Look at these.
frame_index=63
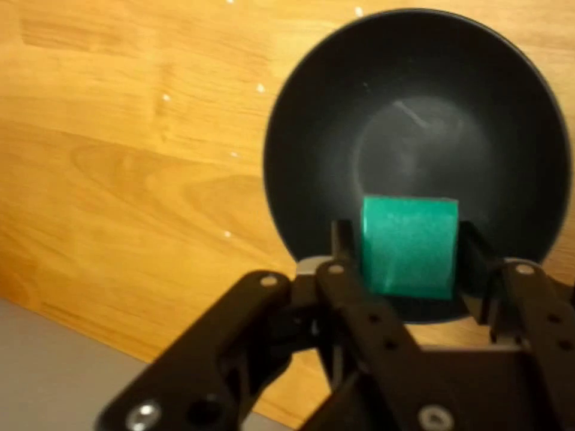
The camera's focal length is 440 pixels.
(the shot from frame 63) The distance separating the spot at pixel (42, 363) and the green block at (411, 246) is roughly seventeen inches.
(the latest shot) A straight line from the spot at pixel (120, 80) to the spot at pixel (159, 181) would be four inches long.
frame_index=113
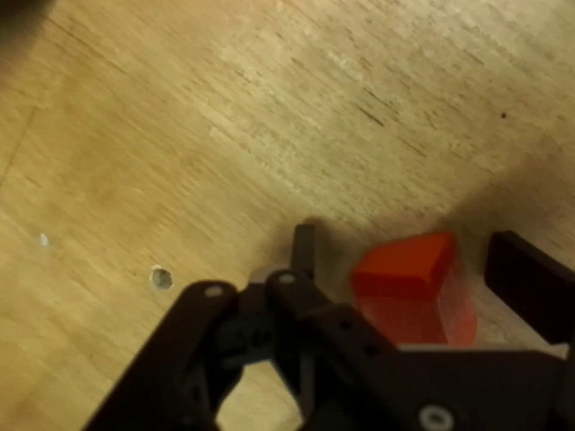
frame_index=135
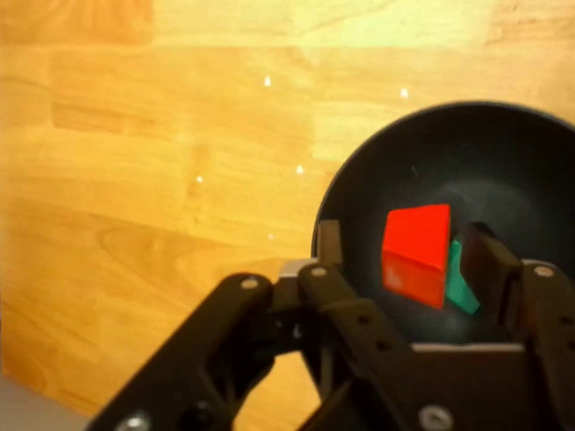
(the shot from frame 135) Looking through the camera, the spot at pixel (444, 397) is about three inches away.
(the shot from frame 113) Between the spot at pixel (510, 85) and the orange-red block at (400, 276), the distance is three inches.
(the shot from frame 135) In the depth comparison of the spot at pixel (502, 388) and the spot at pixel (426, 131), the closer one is the spot at pixel (502, 388).
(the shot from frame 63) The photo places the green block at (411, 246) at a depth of six inches.
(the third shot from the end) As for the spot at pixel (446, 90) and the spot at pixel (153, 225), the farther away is the spot at pixel (153, 225).
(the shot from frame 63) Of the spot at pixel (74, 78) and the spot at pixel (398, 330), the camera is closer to the spot at pixel (398, 330).
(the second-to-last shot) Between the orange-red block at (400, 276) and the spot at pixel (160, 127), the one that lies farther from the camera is the spot at pixel (160, 127).
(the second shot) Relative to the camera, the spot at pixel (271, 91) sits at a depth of six inches.
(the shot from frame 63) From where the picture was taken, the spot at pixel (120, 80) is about sixteen inches away.
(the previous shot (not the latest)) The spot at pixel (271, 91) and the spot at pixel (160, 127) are two inches apart.
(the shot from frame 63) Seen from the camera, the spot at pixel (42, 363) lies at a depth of seventeen inches.
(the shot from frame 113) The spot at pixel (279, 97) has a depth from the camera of six inches.
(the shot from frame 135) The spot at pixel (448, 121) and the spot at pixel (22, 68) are eighteen inches apart.
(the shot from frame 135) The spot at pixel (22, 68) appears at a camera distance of nineteen inches.
